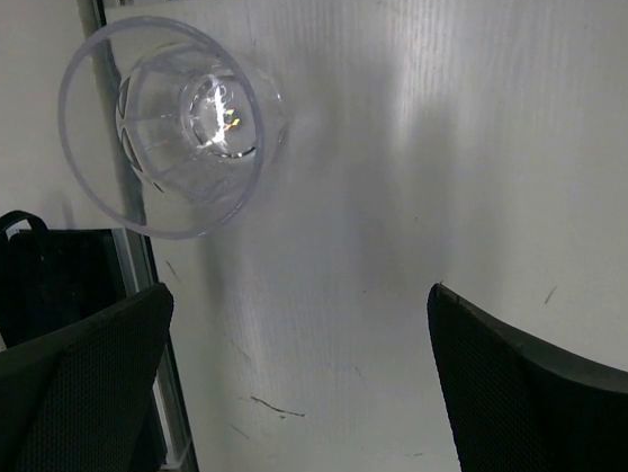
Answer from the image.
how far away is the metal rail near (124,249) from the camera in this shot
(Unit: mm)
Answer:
285 mm
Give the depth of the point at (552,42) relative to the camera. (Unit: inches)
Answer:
8.5 in
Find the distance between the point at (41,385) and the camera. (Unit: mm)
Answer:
78 mm
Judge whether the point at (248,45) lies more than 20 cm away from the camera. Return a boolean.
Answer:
true
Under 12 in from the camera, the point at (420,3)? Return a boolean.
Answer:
true
